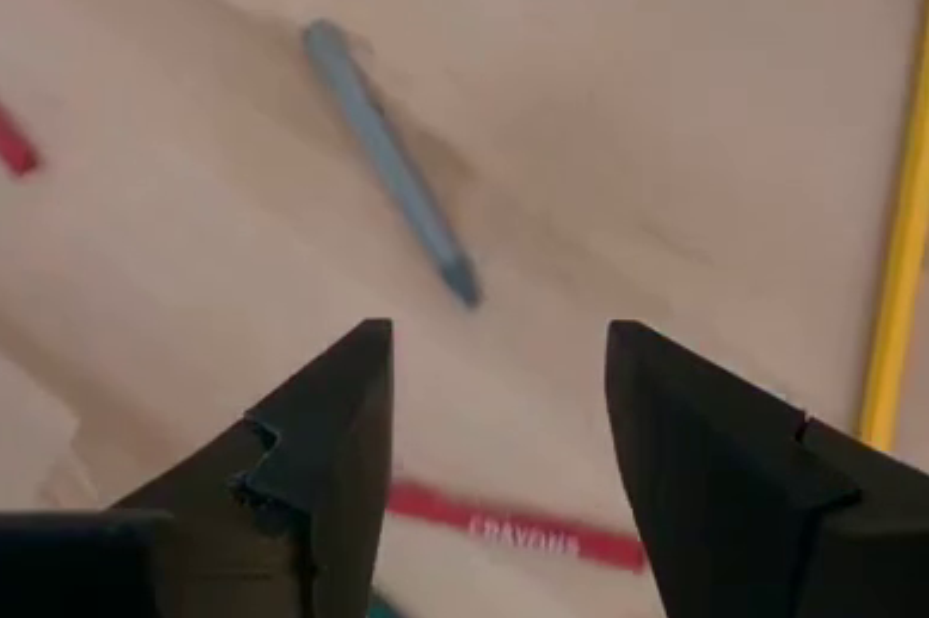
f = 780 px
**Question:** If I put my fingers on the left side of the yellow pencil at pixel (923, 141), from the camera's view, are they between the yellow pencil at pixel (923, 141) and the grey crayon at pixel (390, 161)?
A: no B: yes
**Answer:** B

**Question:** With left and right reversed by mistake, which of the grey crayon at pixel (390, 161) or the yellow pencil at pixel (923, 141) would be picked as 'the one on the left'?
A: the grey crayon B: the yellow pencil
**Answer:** B

